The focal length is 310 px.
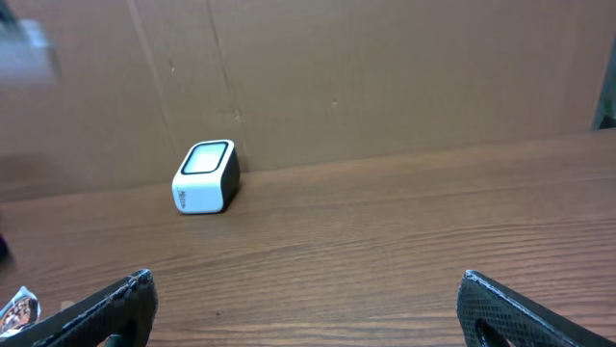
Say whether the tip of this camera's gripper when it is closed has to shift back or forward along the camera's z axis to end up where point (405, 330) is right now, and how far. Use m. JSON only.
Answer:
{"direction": "forward", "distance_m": 0.181}

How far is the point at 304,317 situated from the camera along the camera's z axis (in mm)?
306

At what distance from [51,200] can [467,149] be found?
2.918ft

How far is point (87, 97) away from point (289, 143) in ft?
1.365

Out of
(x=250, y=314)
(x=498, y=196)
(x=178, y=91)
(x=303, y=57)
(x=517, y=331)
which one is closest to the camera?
(x=517, y=331)

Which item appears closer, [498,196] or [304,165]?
[498,196]

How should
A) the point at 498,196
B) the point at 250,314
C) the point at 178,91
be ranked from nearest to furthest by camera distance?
the point at 250,314 < the point at 498,196 < the point at 178,91

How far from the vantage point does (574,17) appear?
0.507 metres

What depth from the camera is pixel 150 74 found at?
59.4 cm

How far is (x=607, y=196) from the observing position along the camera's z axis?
39.8 centimetres

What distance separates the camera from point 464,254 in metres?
0.346

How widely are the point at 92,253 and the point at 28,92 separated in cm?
39.9

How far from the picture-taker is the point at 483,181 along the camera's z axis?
47.7cm

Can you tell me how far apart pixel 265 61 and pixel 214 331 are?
445mm

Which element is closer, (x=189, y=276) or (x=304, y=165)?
(x=189, y=276)

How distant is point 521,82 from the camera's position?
0.554m

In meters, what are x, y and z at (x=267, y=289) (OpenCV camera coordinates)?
(-0.042, 0.131, 0.347)

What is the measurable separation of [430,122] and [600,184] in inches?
10.32

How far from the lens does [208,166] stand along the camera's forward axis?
52.7 centimetres

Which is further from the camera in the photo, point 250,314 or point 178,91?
point 178,91

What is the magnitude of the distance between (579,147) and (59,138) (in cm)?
100.3

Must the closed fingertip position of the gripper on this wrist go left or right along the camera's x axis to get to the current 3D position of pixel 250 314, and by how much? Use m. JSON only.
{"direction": "left", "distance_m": 0.056}

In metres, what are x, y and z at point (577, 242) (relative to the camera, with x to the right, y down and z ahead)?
(0.296, 0.076, 0.335)

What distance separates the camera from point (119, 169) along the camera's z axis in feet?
2.248

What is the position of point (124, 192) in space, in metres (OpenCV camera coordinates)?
(-0.387, 0.043, 0.666)

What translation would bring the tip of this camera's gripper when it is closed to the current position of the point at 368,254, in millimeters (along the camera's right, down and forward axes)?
(75, 63, 276)

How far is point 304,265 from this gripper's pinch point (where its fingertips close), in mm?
289
